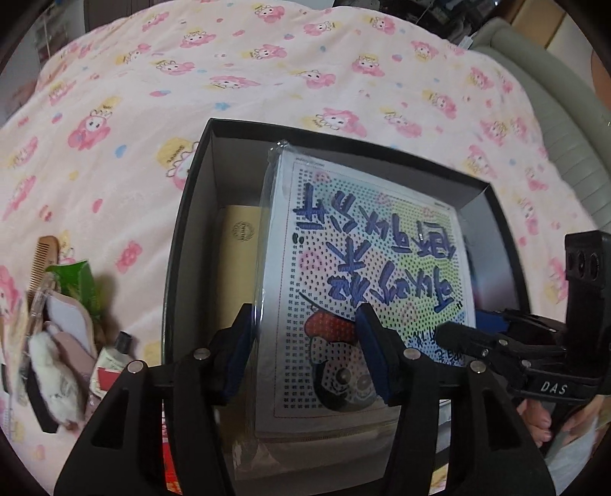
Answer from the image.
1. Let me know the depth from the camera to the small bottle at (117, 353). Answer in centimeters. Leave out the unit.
12.8
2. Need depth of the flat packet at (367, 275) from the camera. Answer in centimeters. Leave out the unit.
13.0
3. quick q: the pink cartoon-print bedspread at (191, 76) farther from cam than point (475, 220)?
yes
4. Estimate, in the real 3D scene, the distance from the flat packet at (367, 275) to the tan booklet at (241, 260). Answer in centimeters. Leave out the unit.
9.9
